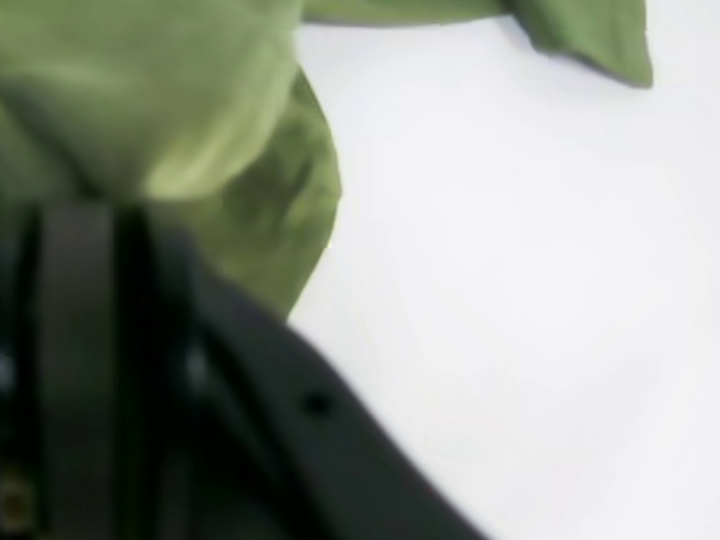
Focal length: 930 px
Q: Find the depth of the surface at (204, 308). Give it in m.
A: Around 0.095 metres
Q: Find the depth of the surface at (629, 447). Give it in m.
A: Around 0.256 metres
Q: Find the depth of the surface at (474, 199). Give it in m.
A: Around 0.268 metres
Q: Find the depth of the surface at (691, 292). Give it in m.
A: Around 0.279 metres
Q: Find the depth of the surface at (632, 228). Give it in m.
A: Around 0.281 metres
Q: Find the depth of the surface at (386, 211). Give it in m.
A: Around 0.258 metres
Q: Measure the surface at (691, 292) to the surface at (680, 148), straight line. Give it in m.
A: Around 0.044 metres
Q: depth from camera for the surface at (680, 148)
Give it in m.
A: Around 0.296 metres
